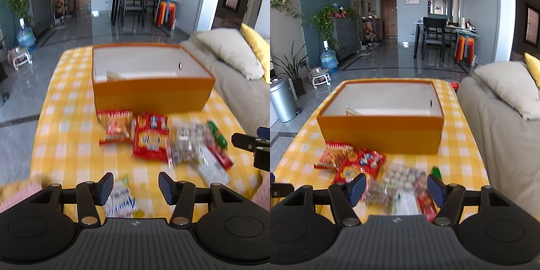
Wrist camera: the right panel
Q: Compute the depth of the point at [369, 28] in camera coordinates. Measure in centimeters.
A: I'd estimate 410.7 centimeters.
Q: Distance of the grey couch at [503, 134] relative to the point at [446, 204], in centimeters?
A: The distance is about 56.4 centimeters.
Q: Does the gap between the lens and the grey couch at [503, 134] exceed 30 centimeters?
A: Yes.
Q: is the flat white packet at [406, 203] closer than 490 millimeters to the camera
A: Yes.
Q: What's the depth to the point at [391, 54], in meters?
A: Estimated at 3.073 meters.
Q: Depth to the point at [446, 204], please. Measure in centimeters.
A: Close to 7.1 centimeters.
